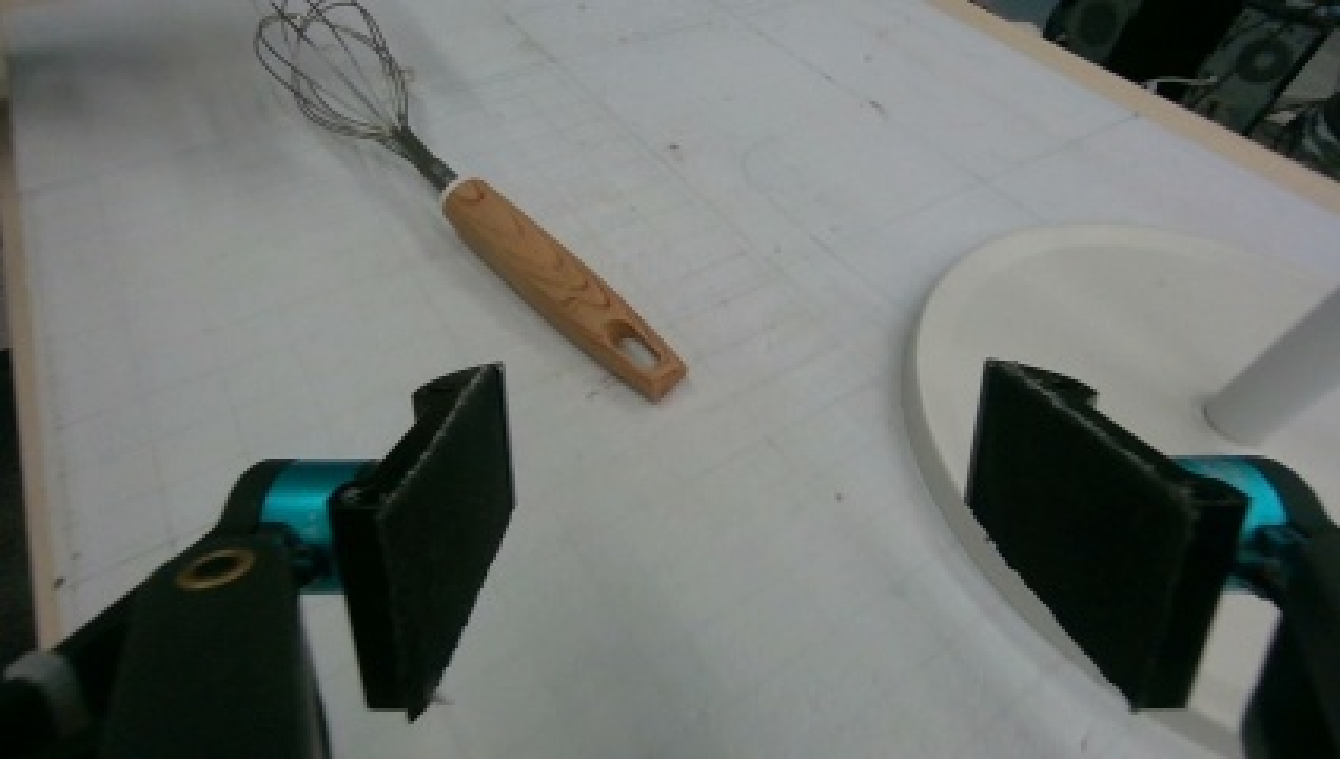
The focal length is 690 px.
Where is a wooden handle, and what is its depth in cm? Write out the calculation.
Location: (510, 241)
Edges: (539, 312), (584, 264)
Apparent span = sqrt((584 - 539)^2 + (312 - 264)^2) = 66 px
Actual span: about 2.3 cm
Depth = focal length * actual span / apparent span = 690 * 2.3 / 66 = 24.0 cm
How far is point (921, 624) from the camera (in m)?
0.186
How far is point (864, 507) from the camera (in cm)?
20.8
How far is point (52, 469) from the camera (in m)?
0.203
